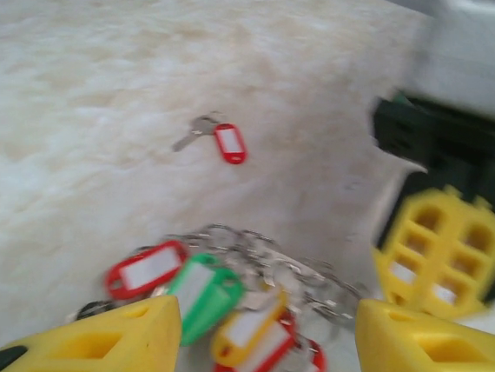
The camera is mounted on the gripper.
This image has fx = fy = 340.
Going to the red tag at (228, 135) after the red-tagged key at (131, 278), would the gripper head right or left? Answer: right
Is the sign of range_to(the red-tagged key at (131, 278)) minus range_to(the red tag at (228, 135)) positive or negative? Answer: negative
Which edge of the photo, right or left, is the red-tagged key at (131, 278) nearer to? Answer: left
Measuring distance in pixels from the image's bottom edge, which of the red-tagged key at (131, 278) or the red tag at (228, 135) is closer? Answer: the red-tagged key
